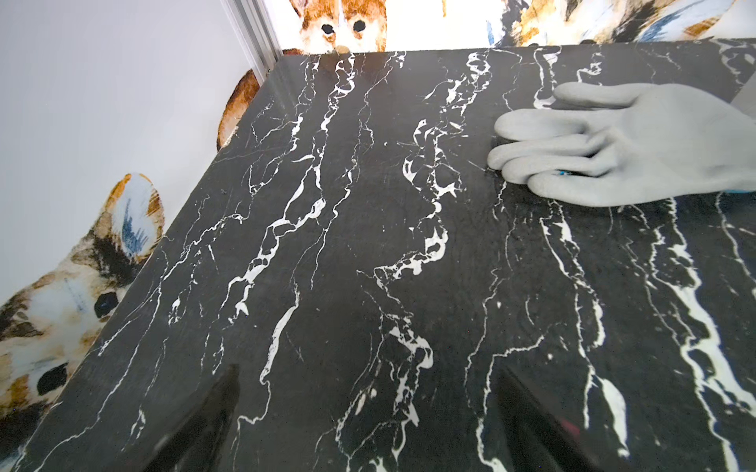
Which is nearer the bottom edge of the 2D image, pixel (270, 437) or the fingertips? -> Pixel (270, 437)
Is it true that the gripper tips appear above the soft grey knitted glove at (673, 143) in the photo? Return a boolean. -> False
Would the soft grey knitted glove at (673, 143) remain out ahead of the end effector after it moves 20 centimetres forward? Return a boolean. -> False
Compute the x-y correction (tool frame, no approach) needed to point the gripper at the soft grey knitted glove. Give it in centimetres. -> right 20.8; up 5.7
